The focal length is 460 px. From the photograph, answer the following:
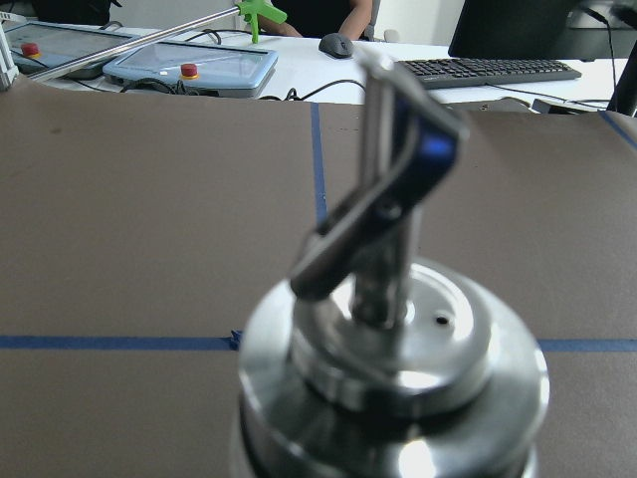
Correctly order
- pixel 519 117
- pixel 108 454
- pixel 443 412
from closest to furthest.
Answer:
pixel 443 412, pixel 108 454, pixel 519 117

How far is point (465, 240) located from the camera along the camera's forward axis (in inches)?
15.67

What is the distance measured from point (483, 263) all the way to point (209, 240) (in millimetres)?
223

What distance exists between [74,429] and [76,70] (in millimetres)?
794

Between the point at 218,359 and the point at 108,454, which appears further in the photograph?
the point at 218,359

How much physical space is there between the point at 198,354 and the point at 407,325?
0.18 meters

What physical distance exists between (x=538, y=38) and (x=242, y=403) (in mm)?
754

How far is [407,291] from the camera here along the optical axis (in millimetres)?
141

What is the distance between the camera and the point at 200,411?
25.4 centimetres

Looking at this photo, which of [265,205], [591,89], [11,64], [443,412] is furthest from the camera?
[591,89]

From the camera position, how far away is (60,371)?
267 millimetres

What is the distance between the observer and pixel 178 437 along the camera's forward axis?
24.2cm

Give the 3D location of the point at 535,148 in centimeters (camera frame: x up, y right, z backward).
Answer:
(10.6, 26.0, -55.3)

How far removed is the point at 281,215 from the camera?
407 millimetres

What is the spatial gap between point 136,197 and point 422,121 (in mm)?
353

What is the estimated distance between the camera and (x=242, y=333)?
0.30 metres

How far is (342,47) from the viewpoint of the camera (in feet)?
3.62

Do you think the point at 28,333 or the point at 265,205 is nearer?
the point at 28,333

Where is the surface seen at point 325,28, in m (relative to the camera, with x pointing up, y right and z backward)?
(0.779, 0.023, -1.715)

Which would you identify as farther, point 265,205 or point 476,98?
point 476,98

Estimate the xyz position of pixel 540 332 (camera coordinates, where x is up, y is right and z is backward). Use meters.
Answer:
(-0.066, 0.154, -0.321)

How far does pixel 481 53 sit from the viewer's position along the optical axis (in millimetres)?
697

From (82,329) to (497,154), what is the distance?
1.498 feet
